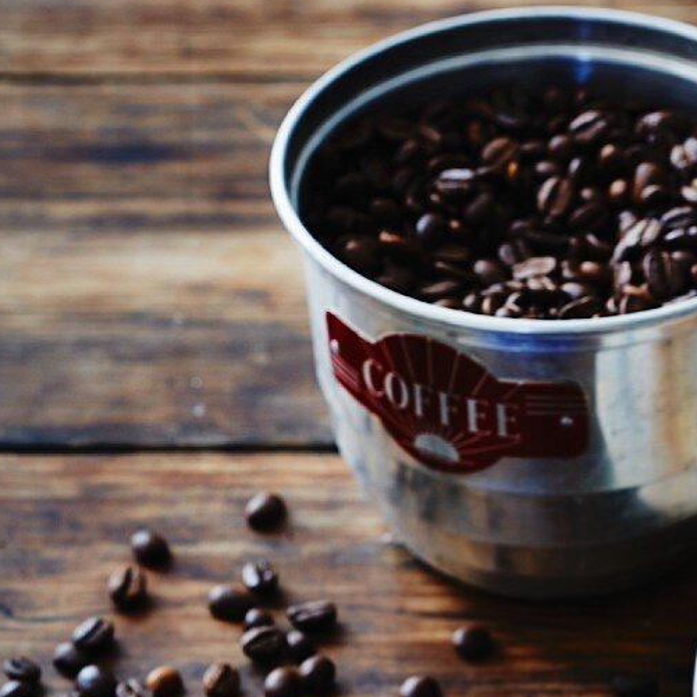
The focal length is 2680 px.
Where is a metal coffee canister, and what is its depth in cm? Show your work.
Position in the image: (569, 390)
Opposite edges: (523, 596), (597, 13)
Apparent span = sqrt((597 - 523)^2 + (596 - 13)^2) = 588 px
Actual span ≈ 16.1 cm
Distance from the camera = focal length * actual span / apparent span = 2680 * 16.1 / 588 = 73.4 cm
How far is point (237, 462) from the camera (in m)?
0.84
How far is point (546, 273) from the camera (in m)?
0.74
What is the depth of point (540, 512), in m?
0.73
